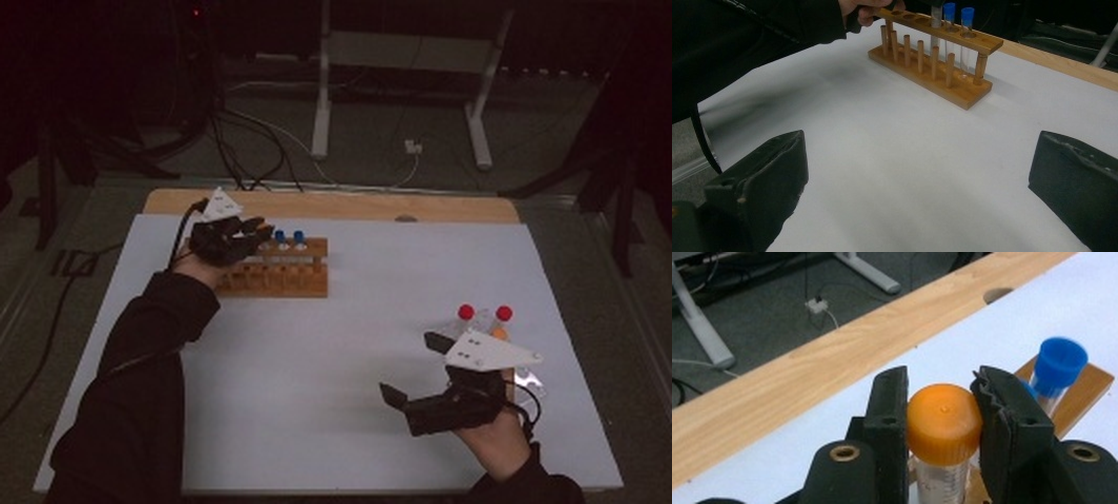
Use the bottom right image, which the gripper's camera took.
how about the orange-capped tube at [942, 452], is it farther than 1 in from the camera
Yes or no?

yes

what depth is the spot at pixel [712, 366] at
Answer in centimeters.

~128.6 cm

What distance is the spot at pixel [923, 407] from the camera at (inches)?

~3.7 in

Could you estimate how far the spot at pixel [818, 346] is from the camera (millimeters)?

~363 mm

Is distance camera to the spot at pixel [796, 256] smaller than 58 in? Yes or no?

no

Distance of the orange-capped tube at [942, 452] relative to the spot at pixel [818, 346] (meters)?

~0.294 m

